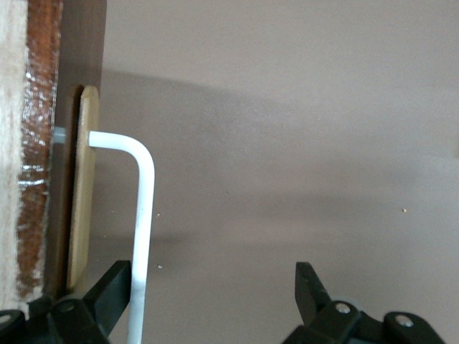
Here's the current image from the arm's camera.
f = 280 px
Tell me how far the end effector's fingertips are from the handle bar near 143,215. 65 millimeters
